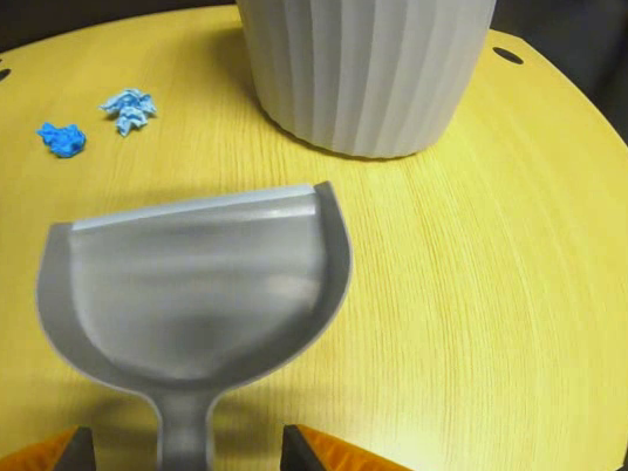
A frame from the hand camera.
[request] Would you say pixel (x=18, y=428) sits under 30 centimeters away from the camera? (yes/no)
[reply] yes
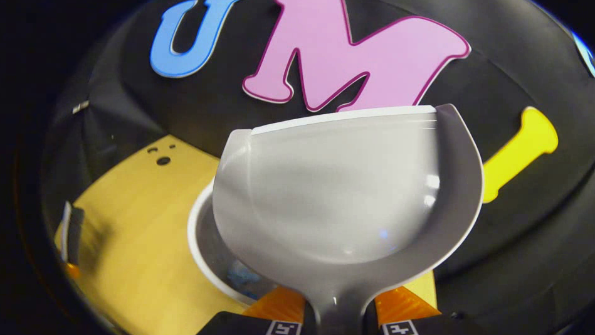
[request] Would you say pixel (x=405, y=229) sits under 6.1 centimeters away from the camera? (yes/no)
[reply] no
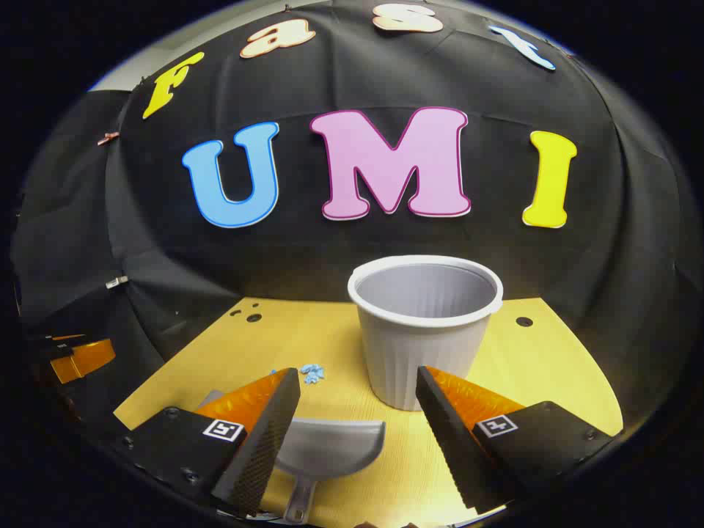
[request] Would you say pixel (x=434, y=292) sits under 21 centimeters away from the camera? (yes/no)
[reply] no
